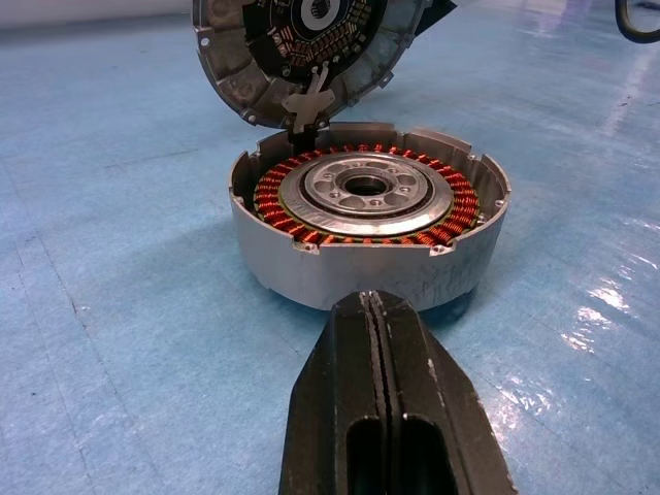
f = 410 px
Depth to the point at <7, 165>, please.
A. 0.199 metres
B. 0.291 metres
A. 0.199 metres
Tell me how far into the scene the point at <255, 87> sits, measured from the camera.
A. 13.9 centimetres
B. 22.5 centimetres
A. 13.9 centimetres
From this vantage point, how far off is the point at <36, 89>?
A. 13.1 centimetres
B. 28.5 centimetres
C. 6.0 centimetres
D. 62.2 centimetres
B. 28.5 centimetres
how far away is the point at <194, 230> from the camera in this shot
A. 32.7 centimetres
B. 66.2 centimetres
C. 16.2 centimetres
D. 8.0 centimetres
C. 16.2 centimetres
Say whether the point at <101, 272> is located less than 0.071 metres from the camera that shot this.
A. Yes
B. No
B. No
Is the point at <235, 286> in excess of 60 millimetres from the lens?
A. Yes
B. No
A. Yes
